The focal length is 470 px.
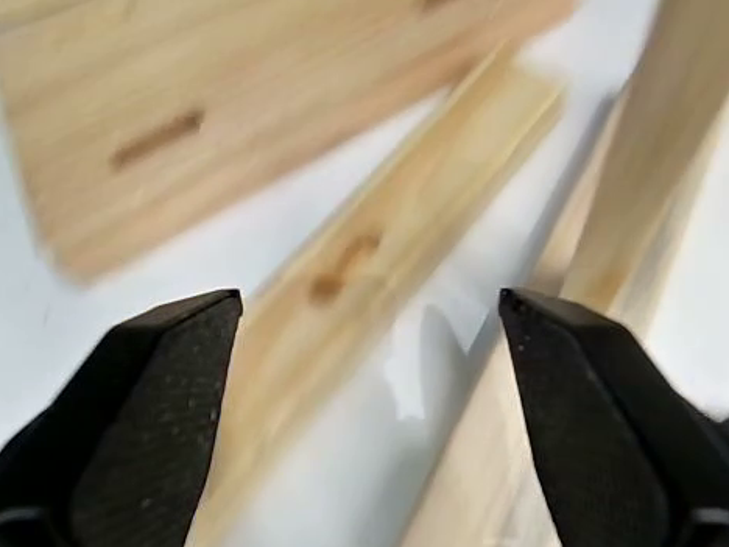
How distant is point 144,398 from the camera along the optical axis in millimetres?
66

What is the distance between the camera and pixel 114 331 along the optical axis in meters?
0.075

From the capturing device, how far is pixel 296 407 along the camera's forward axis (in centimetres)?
13.7

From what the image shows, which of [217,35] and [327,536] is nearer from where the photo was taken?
[327,536]

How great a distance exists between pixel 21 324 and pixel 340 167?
129 millimetres

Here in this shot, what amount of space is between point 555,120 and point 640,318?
85 millimetres

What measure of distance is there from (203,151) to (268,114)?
0.092 ft

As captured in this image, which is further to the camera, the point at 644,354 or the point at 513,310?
the point at 513,310

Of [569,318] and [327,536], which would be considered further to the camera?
[327,536]

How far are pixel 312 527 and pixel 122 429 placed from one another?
0.279ft

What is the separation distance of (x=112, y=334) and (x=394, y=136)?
0.480 ft

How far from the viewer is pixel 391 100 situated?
188mm

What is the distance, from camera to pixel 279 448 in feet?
0.449

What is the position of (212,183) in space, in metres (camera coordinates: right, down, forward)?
(-0.056, -0.033, 0.177)

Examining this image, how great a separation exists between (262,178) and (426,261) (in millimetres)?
75

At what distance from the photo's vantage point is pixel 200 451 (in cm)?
8.3

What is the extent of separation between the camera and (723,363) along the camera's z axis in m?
0.135

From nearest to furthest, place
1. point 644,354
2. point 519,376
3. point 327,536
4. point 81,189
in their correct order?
point 644,354 → point 519,376 → point 327,536 → point 81,189

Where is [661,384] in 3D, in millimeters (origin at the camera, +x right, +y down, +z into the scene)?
(39, 14, 60)

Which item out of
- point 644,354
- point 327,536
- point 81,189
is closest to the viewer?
point 644,354

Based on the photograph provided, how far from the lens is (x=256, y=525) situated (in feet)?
0.430

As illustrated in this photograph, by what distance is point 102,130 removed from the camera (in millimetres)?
189

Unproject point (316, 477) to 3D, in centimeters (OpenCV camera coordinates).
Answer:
(-1.3, 5.8, 13.5)
